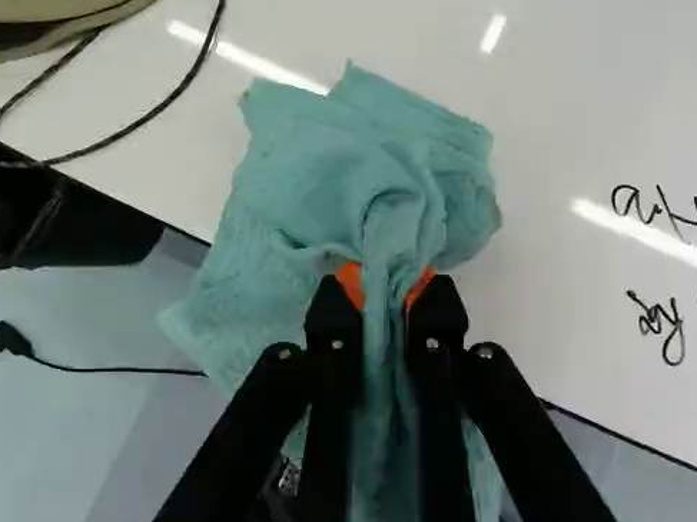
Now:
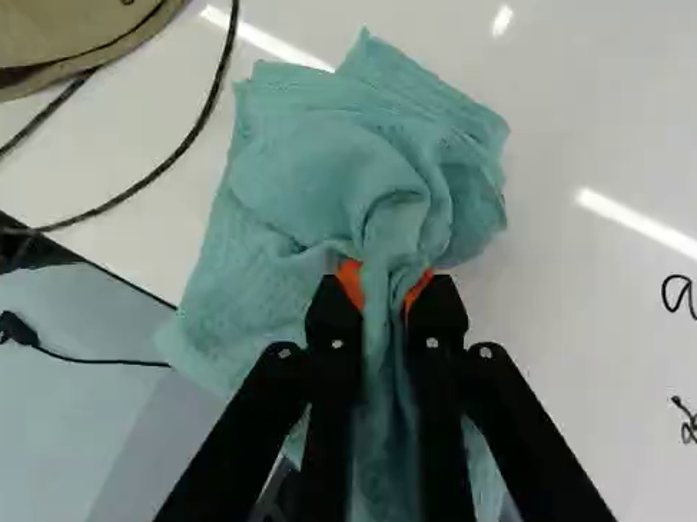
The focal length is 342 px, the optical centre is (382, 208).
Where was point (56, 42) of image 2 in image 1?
[69, 3]
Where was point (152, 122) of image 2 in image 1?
[152, 70]
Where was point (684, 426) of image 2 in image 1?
[641, 318]
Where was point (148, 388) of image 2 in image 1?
[144, 393]
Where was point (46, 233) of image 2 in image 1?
[54, 166]
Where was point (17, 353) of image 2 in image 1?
[12, 364]
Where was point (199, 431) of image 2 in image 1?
[195, 437]
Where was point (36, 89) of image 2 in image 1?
[48, 46]
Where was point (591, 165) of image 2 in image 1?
[543, 95]
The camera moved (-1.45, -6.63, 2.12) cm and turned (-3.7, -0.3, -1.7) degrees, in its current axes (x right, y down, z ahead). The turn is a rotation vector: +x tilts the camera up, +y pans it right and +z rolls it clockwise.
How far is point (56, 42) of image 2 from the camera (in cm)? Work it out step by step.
Same point in image 1: (69, 3)
Lens distortion: too large to triangulate
Depth by eye ~ 21.3 cm
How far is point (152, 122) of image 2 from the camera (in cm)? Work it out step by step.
Same point in image 1: (152, 70)
Lens distortion: small
With the camera's turn undone = (152, 70) rotated by (3.7, 0.3, 1.7) degrees = (152, 37)
Shift in y = 37 - 122 = -85 px
Pixels from centre = 37 - 208 = -171 px
Depth = (focal length * move down - pixels from centre * move ahead) / shift = (342 * (-6.63) - (-171) * 2.12) / (-85) = (-2267.46 - (-362.52)) / (-85) = -1904.94 / (-85) = 22.4 cm
